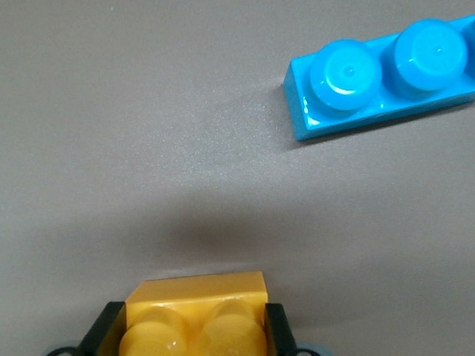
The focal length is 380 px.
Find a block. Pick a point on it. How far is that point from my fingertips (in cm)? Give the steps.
Where the fingertips would meet: at (194, 321), depth ≈ 16.4 cm
Block: at (201, 322), depth ≈ 15.2 cm
Ahead = object depth − fingertip depth = 15.2 − 16.4 = -1.2 cm
Right of the fingertips ≈ 0.3 cm
Down from the fingertips ≈ -0.4 cm
Distance = √(ahead² + right² + down²) = √((-1.2)² + 0.3² + (-0.4)²) = 1.3 cm
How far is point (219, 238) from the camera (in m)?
0.192
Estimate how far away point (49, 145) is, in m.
0.195
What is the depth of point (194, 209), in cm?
19.2
